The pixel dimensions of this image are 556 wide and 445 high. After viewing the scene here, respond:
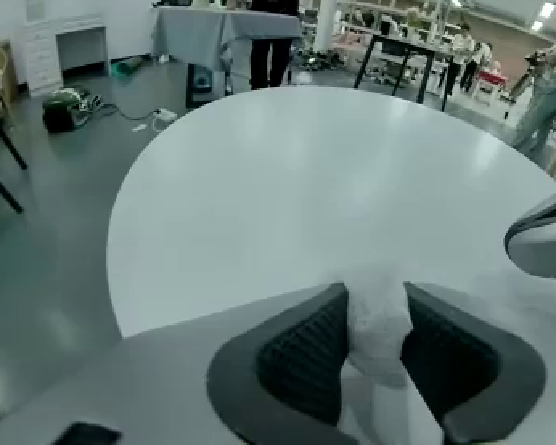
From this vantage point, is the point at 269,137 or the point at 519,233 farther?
the point at 269,137

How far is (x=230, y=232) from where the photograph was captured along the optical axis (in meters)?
0.180

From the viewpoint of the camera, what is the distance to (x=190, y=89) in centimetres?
183.4

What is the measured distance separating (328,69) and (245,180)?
4113 millimetres

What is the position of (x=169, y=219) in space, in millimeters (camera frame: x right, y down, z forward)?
(-78, 0, 184)

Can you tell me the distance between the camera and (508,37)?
2.808 metres

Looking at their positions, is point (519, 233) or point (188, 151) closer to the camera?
point (519, 233)

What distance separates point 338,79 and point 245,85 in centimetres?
147.7

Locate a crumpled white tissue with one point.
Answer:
(380,344)

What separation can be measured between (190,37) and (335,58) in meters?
3.427

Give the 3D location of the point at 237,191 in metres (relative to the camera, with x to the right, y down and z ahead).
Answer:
(-0.033, -0.024, 0.206)

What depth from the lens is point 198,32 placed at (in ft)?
4.082

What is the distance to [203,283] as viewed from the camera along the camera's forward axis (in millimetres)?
157

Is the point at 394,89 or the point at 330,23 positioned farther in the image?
the point at 330,23

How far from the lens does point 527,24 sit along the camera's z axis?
7.641ft

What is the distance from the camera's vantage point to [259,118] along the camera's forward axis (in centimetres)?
28.9

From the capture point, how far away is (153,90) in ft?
7.556

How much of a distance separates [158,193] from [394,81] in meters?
4.184
